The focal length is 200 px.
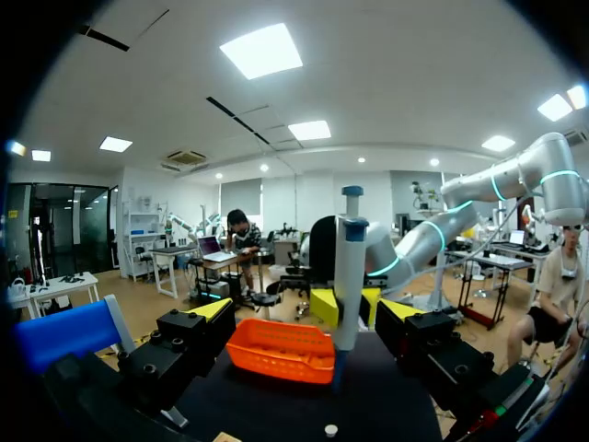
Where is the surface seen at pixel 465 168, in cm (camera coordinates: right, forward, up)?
(427.6, 367.1, 164.9)

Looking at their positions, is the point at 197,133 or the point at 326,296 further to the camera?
the point at 197,133

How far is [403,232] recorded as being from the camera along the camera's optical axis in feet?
14.848

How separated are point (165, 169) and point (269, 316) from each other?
446.2 centimetres

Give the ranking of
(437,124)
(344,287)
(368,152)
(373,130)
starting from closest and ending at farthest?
(344,287) → (437,124) → (373,130) → (368,152)

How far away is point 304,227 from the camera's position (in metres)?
5.340

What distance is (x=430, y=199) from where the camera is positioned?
1989 millimetres

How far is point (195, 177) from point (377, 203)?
5.167m

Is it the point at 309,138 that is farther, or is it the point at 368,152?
the point at 368,152

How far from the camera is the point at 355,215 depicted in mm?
153

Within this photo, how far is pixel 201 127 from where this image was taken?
7.817 feet

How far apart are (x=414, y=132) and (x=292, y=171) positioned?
337.7 centimetres

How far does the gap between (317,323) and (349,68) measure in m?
2.748

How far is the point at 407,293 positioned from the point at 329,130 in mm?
2867

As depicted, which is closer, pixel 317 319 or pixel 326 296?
pixel 326 296

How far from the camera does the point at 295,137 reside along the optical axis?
3.181 metres

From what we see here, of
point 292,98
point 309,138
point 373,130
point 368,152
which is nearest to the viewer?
point 292,98

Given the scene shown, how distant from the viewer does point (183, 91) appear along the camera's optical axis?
1441 millimetres

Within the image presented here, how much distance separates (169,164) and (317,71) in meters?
3.904

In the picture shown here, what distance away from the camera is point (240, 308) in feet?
7.742

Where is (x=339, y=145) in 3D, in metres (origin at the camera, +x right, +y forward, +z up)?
(0.682, 3.510, 1.636)

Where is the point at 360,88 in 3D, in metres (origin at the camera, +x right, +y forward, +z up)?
(0.641, 1.733, 1.611)

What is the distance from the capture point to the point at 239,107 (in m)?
2.057
